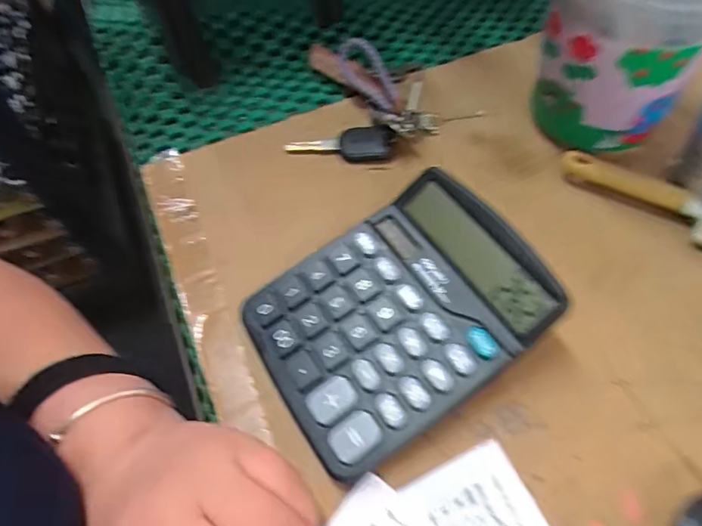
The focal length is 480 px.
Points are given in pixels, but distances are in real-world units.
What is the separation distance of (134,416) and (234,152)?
0.20 metres

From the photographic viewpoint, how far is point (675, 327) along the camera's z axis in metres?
0.26

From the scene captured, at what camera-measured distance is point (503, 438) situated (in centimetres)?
23.3

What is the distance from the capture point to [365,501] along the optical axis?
0.22 metres

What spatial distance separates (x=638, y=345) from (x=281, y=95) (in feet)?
1.06

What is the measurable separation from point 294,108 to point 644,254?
0.929ft

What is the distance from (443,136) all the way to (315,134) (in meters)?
0.10

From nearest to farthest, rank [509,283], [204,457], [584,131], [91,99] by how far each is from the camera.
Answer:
[204,457] < [509,283] < [584,131] < [91,99]

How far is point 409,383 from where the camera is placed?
233mm

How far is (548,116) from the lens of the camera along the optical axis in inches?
13.06

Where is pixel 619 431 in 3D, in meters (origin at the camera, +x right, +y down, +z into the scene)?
(0.135, 0.085, 0.229)

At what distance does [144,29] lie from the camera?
1.369ft

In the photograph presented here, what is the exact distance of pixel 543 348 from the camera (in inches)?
9.85

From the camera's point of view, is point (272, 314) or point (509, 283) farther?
point (272, 314)

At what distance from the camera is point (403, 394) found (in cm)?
23.1

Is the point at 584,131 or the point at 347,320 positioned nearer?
the point at 347,320

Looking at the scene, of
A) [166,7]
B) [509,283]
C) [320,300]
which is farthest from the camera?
[166,7]

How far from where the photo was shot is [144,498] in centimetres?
18.9

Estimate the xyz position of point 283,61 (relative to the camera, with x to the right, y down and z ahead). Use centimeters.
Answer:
(-5.8, -17.5, 42.2)

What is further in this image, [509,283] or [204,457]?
[509,283]

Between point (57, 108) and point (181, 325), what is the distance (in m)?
0.91

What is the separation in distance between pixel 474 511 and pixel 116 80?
1.349 ft

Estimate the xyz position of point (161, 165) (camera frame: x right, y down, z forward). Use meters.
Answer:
(-0.138, -0.072, 0.366)
